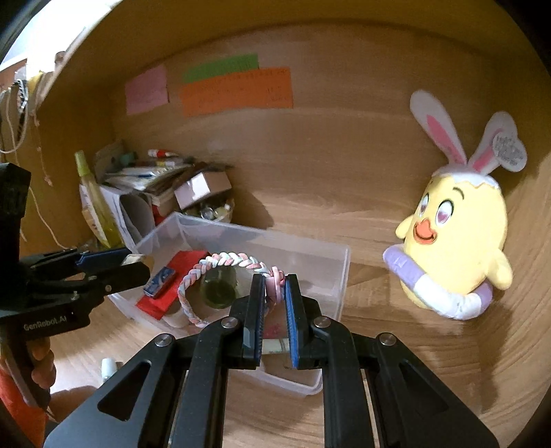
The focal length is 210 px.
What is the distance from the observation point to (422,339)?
18.3cm

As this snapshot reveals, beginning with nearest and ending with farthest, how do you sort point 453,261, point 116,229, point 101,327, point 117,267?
point 117,267, point 453,261, point 101,327, point 116,229

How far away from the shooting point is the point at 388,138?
0.808 feet

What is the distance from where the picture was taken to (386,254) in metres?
0.245

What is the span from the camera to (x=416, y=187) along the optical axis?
0.869 ft

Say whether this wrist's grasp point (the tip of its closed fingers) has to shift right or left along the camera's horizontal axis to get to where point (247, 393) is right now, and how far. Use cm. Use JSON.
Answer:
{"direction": "left", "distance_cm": 2.6}

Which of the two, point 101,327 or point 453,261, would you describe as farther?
point 101,327

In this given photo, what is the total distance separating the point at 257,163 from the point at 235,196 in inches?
3.31

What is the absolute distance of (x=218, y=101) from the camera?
298 mm

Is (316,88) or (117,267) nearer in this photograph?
(117,267)

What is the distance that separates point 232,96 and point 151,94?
19.8 cm

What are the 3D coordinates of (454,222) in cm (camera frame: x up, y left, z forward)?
(0.6, -18.2, 15.4)

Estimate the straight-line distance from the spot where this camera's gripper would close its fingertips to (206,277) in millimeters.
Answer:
124

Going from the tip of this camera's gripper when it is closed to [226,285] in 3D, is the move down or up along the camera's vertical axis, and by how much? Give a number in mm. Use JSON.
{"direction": "down", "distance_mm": 26}

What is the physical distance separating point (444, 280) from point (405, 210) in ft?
0.537

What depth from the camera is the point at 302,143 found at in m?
0.298

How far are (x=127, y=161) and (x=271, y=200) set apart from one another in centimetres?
35.7

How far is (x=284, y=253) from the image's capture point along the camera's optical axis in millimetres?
264

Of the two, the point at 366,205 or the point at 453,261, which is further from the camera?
the point at 366,205

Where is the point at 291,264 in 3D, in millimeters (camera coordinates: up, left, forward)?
(-46, -25, 272)

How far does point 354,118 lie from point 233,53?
208 mm

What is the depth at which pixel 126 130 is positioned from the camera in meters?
0.387

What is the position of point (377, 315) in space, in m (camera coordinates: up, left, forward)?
(-0.108, -0.132, 0.227)

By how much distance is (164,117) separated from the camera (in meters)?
0.343

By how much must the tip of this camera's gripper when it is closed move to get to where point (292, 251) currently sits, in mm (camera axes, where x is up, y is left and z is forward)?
(9, -24, 129)

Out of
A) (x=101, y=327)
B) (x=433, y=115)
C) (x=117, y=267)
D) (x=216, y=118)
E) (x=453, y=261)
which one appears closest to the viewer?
(x=117, y=267)

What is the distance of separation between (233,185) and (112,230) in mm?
262
